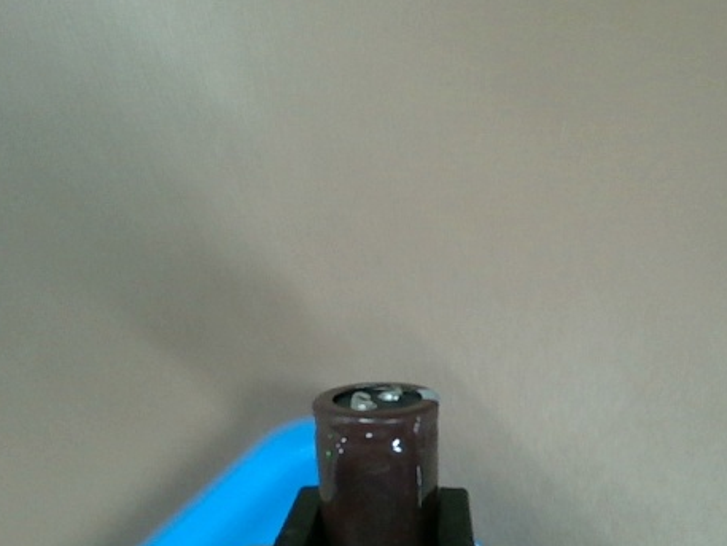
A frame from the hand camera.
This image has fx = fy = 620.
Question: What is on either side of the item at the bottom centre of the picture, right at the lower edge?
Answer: Black gripper fingers

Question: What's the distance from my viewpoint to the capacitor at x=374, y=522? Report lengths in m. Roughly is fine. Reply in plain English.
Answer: 0.13 m, roughly.

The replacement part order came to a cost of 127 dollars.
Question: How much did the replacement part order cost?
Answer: The replacement part order cost 127 dollars.

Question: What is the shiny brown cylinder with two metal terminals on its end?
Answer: A capacitor

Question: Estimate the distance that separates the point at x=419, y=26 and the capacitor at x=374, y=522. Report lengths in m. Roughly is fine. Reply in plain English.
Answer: Estimated: 0.22 m.

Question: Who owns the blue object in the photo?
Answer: Can't tell from the photo

